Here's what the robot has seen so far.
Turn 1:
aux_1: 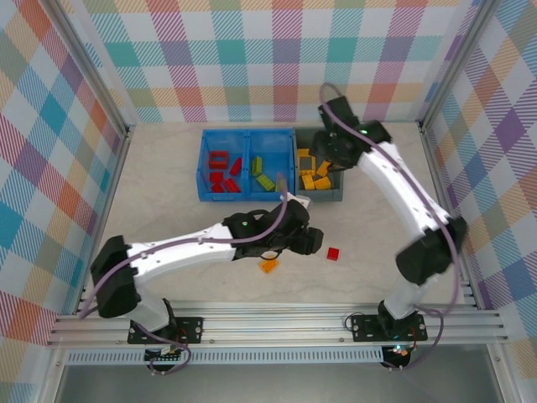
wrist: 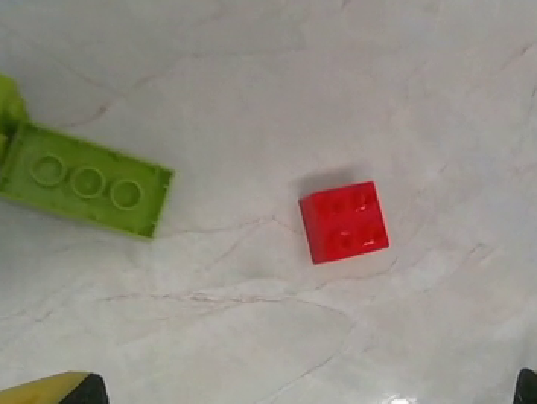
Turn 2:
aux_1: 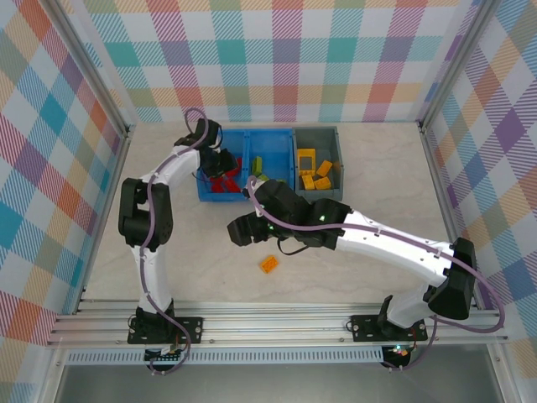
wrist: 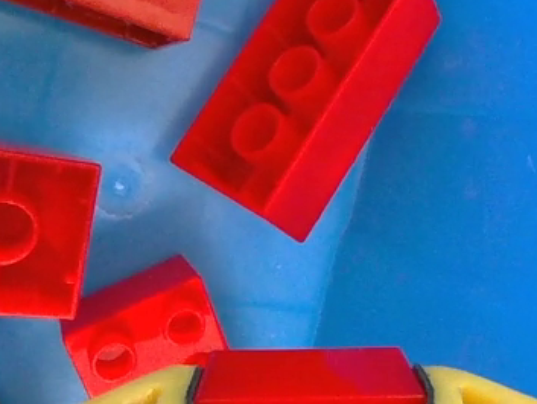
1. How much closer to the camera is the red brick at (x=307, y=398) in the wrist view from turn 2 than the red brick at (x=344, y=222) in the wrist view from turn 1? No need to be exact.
8 in
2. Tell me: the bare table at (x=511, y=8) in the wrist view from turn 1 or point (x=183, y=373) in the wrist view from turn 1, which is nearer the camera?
point (x=183, y=373) in the wrist view from turn 1
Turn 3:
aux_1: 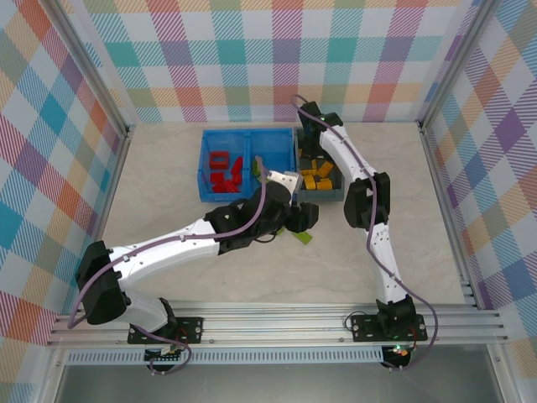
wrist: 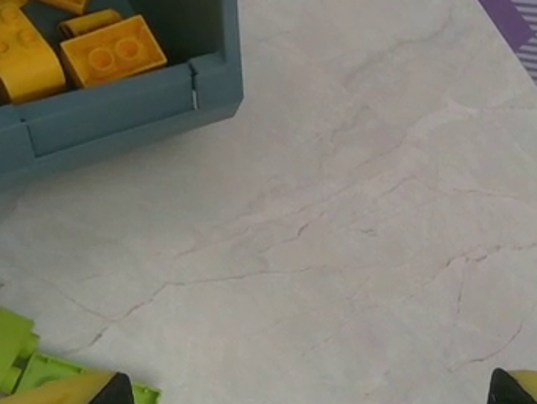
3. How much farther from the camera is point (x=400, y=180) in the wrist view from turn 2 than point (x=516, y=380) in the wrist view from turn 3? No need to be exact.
3 in
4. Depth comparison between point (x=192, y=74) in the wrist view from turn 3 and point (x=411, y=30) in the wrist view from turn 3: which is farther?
point (x=411, y=30) in the wrist view from turn 3
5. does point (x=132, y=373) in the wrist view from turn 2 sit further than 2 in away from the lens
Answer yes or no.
yes
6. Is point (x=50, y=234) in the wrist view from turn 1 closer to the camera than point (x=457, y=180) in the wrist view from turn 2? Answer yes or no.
no
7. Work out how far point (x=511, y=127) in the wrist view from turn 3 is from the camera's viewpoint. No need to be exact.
20 in
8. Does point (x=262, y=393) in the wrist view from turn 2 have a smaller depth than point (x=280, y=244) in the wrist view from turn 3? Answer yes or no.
yes
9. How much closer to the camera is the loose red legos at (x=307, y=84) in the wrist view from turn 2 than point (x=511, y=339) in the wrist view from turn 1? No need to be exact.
7 in
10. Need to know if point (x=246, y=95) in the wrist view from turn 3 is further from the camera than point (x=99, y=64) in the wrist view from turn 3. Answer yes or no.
yes
